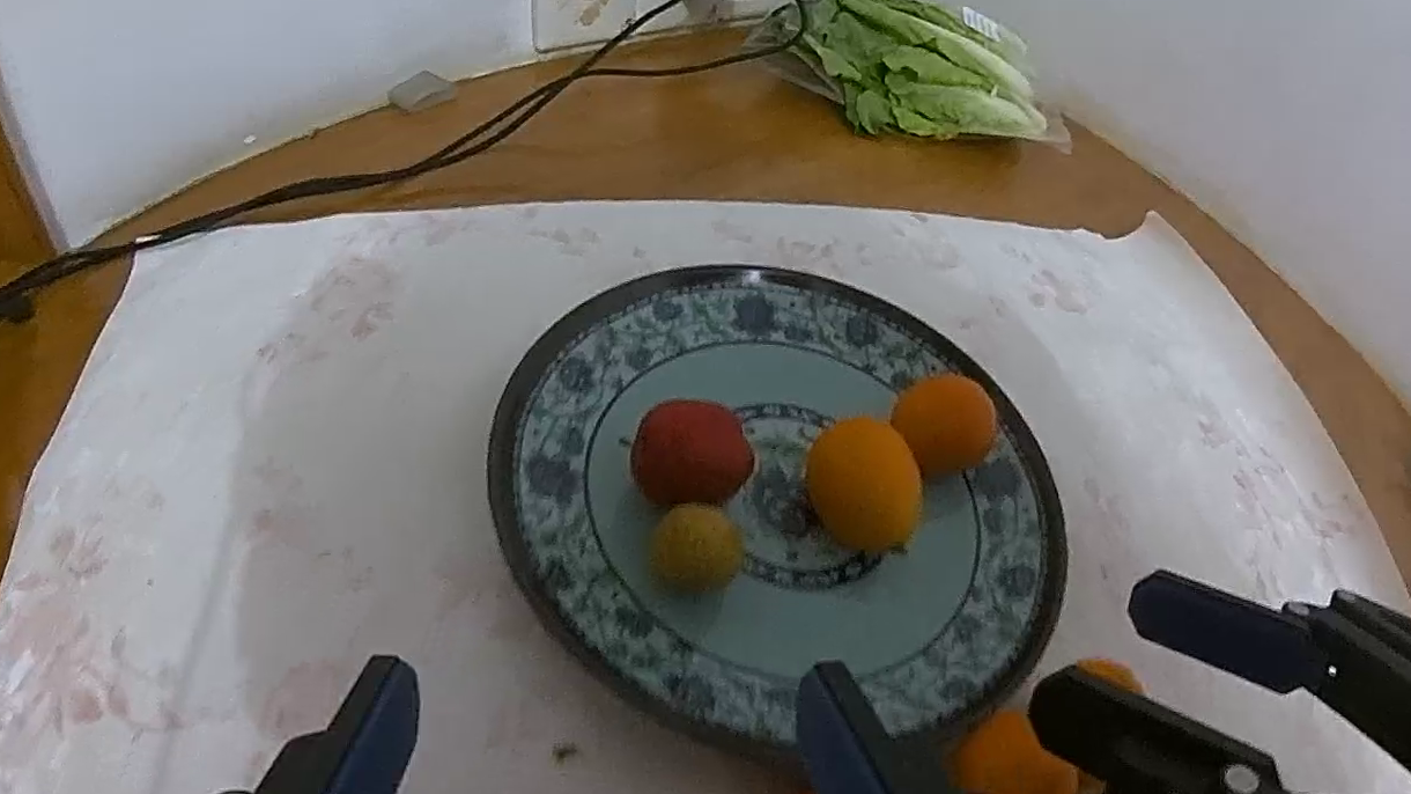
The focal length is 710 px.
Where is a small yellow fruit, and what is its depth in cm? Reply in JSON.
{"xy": [697, 548], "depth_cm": 16.9}
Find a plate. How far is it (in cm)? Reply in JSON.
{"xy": [553, 438], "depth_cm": 20.6}
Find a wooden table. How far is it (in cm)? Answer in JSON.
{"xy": [634, 125], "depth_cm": 36.6}
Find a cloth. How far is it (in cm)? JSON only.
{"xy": [229, 449], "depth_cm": 20.9}
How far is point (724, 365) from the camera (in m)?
0.235
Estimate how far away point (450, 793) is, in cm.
15.3
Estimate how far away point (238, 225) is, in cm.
29.5
